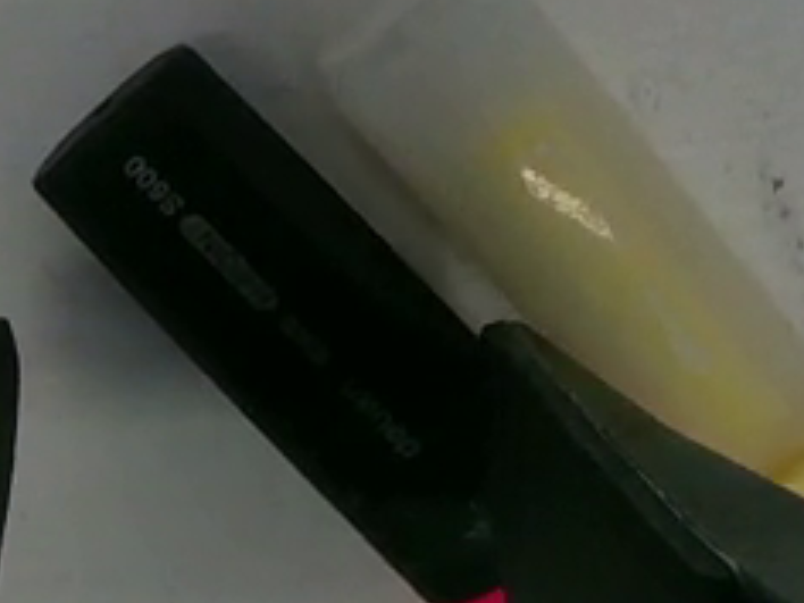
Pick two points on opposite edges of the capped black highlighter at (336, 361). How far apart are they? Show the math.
Physical size ~ 2.6 cm
Opposite edges: (262, 434), (421, 280)
Size in pixels = sqrt((421 - 262)**2 + (434 - 280)**2) = 221 px
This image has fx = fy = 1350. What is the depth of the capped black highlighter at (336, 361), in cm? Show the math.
Distance = focal length * physical size / size in pixels = 1350 * 2.6 / 221 = 15.9 cm
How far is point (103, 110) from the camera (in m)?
0.148
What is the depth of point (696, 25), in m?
0.156
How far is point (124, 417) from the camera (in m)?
0.168
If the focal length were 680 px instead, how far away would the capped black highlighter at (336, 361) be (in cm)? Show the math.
Distance = focal length * physical size / size in pixels = 680 * 2.6 / 221 = 8.0 cm
